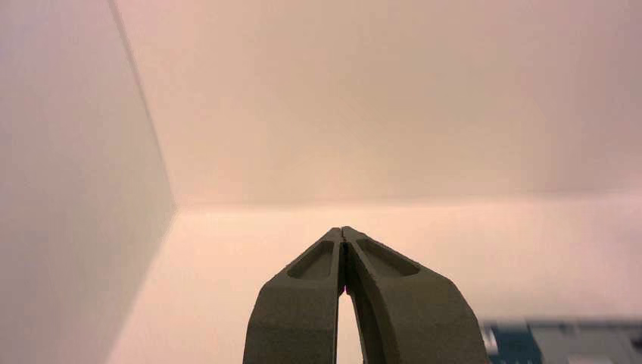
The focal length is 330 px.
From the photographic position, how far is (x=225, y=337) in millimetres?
466

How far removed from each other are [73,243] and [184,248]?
0.662 ft

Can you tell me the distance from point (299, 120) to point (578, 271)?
0.542m

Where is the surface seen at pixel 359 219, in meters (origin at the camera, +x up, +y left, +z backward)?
(-0.069, -0.078, -0.649)

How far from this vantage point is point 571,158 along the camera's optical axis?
2.176ft

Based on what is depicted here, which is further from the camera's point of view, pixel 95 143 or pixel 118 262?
pixel 118 262

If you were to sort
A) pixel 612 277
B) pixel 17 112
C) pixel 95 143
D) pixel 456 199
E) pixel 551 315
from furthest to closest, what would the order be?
1. pixel 456 199
2. pixel 612 277
3. pixel 551 315
4. pixel 95 143
5. pixel 17 112

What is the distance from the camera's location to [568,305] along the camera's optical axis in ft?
1.641

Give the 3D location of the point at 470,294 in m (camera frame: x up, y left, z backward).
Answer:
(-0.174, -0.238, -0.516)

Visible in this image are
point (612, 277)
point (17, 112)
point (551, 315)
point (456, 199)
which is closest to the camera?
point (17, 112)

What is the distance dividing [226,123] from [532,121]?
1.861ft

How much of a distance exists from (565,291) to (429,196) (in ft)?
0.910

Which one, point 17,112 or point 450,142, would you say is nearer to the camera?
point 17,112

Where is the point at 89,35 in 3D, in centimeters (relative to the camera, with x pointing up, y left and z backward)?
(20.0, 30.8, -43.3)

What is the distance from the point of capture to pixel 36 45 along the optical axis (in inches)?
14.00

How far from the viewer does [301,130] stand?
0.600 metres

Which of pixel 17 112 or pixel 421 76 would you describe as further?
pixel 421 76

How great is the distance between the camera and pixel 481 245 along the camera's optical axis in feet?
1.951

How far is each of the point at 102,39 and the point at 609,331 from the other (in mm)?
753

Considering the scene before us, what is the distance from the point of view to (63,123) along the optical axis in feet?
1.285

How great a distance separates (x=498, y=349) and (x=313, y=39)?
0.484m

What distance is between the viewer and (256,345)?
69 mm

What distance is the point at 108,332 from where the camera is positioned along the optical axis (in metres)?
0.460
